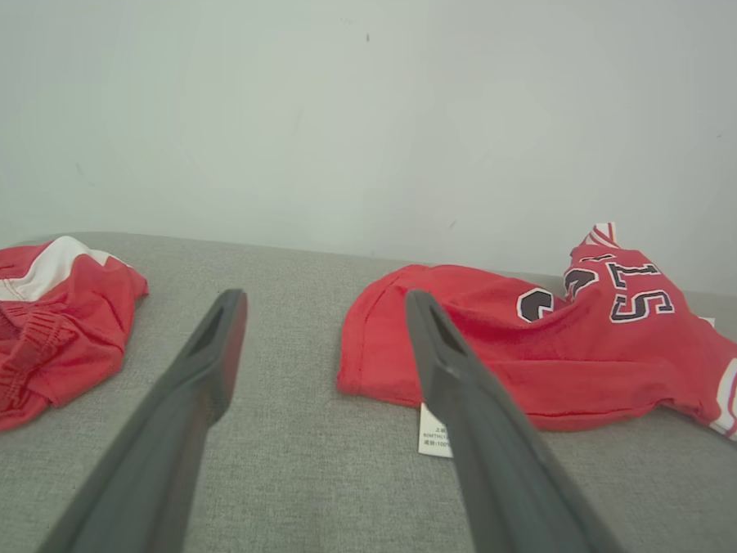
Operator: Let me know whether the spot at pixel (633,54) is farther from the camera than 20 in. Answer yes or no.
Robot: yes
Operator: Is the camera more than 10 in away from the spot at pixel (130,74)? Answer yes or no.
Robot: yes
Operator: how far the spot at pixel (497,483) from the spot at pixel (375,300)
Robot: 11 in
Operator: Say whether the spot at pixel (429,512) is located less than 20 in from the camera that shot this. Answer yes or no.
Robot: yes
Operator: Find the real distance, not the image one, between the spot at pixel (633,54) and the spot at pixel (156,455).
Robot: 30 in
Operator: The spot at pixel (375,300) closer than 30 in to the lens? Answer yes or no.
Robot: yes
